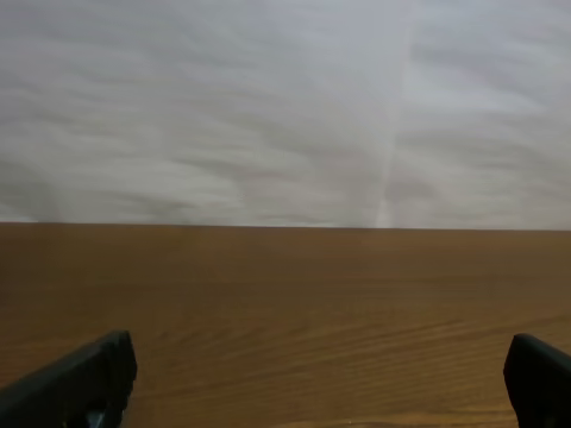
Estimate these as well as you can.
<question>Estimate depth: the spot at pixel (169,379).
Options: 35.7 centimetres | 19.4 centimetres | 10.6 centimetres | 65.6 centimetres</question>
<answer>35.7 centimetres</answer>
<question>Which of the spot at pixel (519,327) and the spot at pixel (366,167) is at the greater distance from the camera?
Options: the spot at pixel (366,167) | the spot at pixel (519,327)</question>
<answer>the spot at pixel (366,167)</answer>
<question>What's the distance from my viewpoint to the pale wall at (324,108)?
Options: 207.1 centimetres | 112.2 centimetres | 382.2 centimetres | 60.8 centimetres</question>
<answer>60.8 centimetres</answer>
<question>Quick one: depth of the spot at pixel (55,48)?
Options: 199.3 centimetres | 129.1 centimetres | 83.6 centimetres | 54.1 centimetres</question>
<answer>54.1 centimetres</answer>
<question>Tell me how far into the scene the spot at pixel (215,342) sits, measured from the camera.
Options: 427.4 centimetres | 88.8 centimetres | 194.8 centimetres | 40.5 centimetres</question>
<answer>40.5 centimetres</answer>
<question>what depth is the spot at pixel (303,400) at
Options: 52.1 centimetres | 22.2 centimetres | 34.0 centimetres</question>
<answer>34.0 centimetres</answer>
